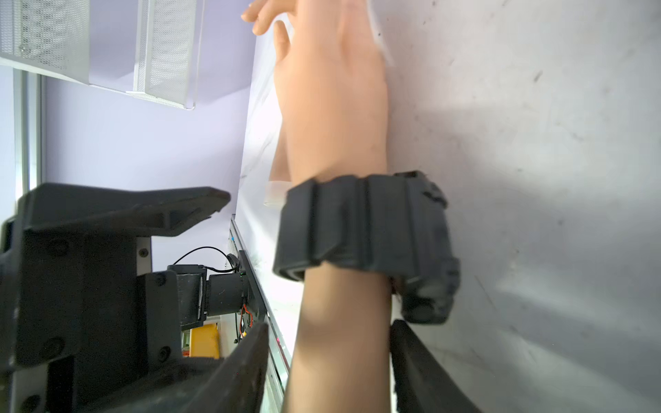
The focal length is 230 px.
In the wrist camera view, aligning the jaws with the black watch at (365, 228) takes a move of 1.3 centimetres to the right and 4.5 centimetres up.
